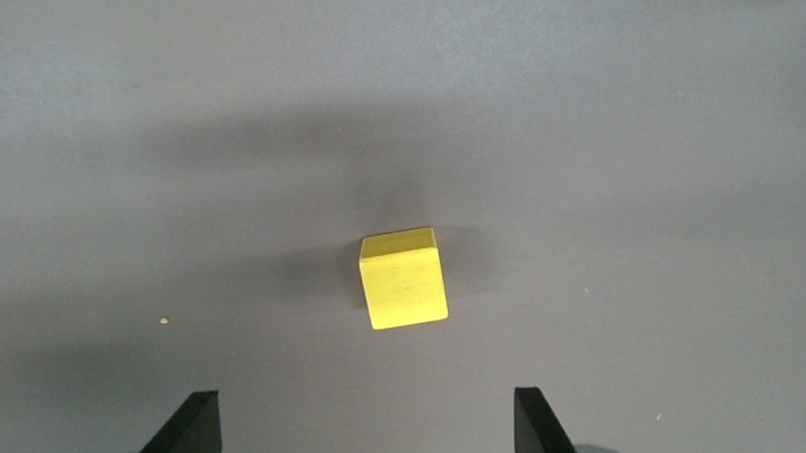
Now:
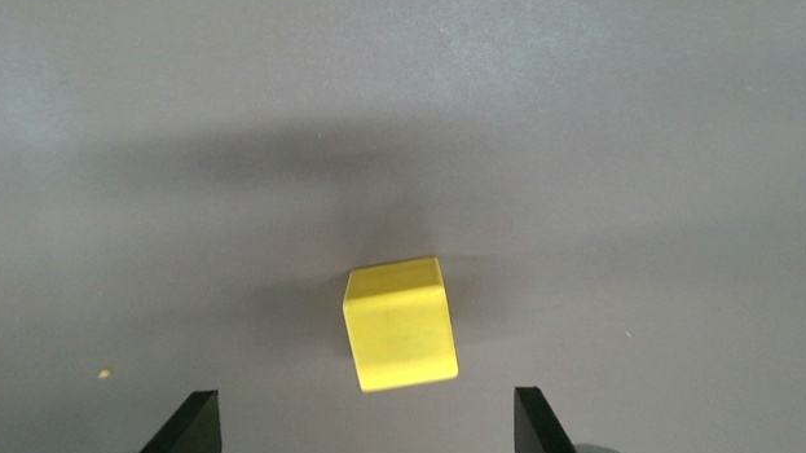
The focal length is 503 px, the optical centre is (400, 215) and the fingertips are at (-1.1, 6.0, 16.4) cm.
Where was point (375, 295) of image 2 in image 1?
[384, 255]
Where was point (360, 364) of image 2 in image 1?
[372, 307]
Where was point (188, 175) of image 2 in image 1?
[230, 156]
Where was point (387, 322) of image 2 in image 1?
[393, 276]
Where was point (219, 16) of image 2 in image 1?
[256, 23]
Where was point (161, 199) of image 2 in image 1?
[209, 178]
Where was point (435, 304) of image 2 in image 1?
[430, 262]
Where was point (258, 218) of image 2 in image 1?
[288, 193]
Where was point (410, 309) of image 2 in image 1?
[411, 265]
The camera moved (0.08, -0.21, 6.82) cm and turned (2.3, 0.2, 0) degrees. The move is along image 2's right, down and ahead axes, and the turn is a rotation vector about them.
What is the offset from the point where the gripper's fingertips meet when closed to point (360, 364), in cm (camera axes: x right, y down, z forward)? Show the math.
Match in image 1: (372, 307)
Lens distortion: small
With the camera's turn undone = (372, 307) rotated by (-2.3, -0.2, 0) degrees = (370, 328)
Shift in y = 328 - 364 = -36 px
Pixels from centre = 328 - 215 = 113 px
Depth = (focal length * move down - pixels from centre * move ahead) / shift = (503 * (-0.21) - 113 * 6.82) / (-36) = (-105.63 - 770.66) / (-36) = -876.29 / (-36) = 24.3 cm
Right of the camera = (x - centre x) * depth / focal length = (360 - 400) * 24.3 / 503 = -1.9 cm
Down from the camera = (y - centre y) * depth / focal length = (364 - 215) * 24.3 / 503 = 7.2 cm
Offset = (right, down, depth) - fingertips = (-1.9, 7.2, 24.3) - (-1.1, 6.0, 16.4) = (-0.8, 1.2, 7.9) cm
Would closing now pinch that exact spot? no
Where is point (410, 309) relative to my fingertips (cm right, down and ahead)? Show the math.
Match in image 1: (411, 265)
Lens distortion: small
With the camera's turn undone = (411, 265) rotated by (-2.3, -0.2, 0) degrees = (409, 285)
Shift in y = 285 - 309 = -24 px
Pixels from centre = 285 - 215 = 70 px
Depth = (focal length * move down - pixels from centre * move ahead) / shift = (503 * (-0.21) - 70 * 6.82) / (-24) = (-105.63 - 477.4) / (-24) = -583.03 / (-24) = 24.3 cm
Right of the camera = (x - centre x) * depth / focal length = (410 - 400) * 24.3 / 503 = 0.5 cm
Down from the camera = (y - centre y) * depth / focal length = (309 - 215) * 24.3 / 503 = 4.5 cm
Offset = (right, down, depth) - fingertips = (0.5, 4.5, 24.3) - (-1.1, 6.0, 16.4) = (1.6, -1.5, 7.9) cm
Would closing now pinch that exact spot? no
